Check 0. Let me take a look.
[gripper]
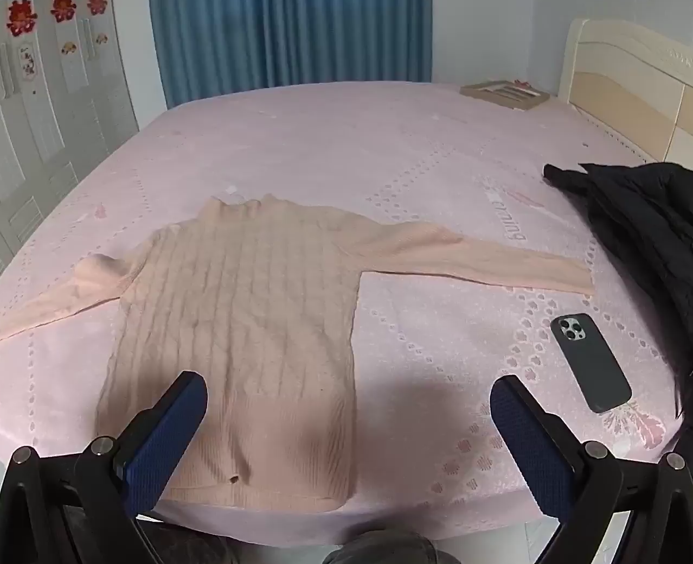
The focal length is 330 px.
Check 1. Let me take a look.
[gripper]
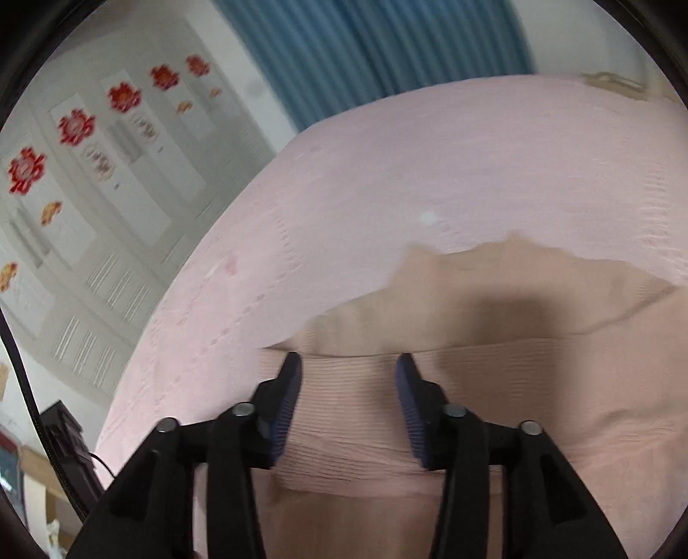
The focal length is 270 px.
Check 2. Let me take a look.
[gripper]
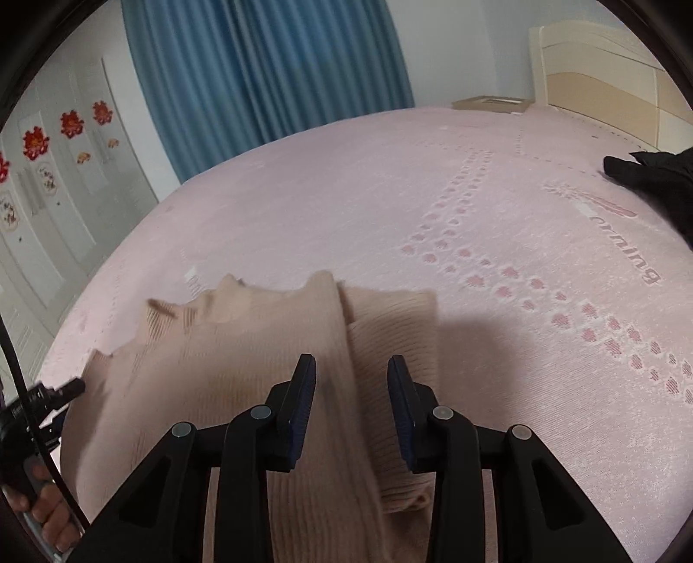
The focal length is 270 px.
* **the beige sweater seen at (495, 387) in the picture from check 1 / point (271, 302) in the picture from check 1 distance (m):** 0.29
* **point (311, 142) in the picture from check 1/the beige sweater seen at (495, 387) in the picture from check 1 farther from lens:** point (311, 142) in the picture from check 1
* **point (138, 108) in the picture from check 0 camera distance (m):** 1.97
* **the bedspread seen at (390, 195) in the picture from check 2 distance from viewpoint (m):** 0.35
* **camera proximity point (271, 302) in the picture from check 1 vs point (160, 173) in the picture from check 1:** point (271, 302) in the picture from check 1
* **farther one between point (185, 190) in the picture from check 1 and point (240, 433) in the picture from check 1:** point (185, 190) in the picture from check 1
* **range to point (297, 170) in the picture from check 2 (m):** 0.56
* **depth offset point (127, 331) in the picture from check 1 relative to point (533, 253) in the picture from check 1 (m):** 0.77
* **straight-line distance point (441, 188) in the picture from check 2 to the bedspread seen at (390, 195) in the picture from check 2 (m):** 0.07
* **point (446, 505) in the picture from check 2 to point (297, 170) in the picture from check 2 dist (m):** 0.62
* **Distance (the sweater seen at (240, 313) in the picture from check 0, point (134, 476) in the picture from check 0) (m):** 0.37
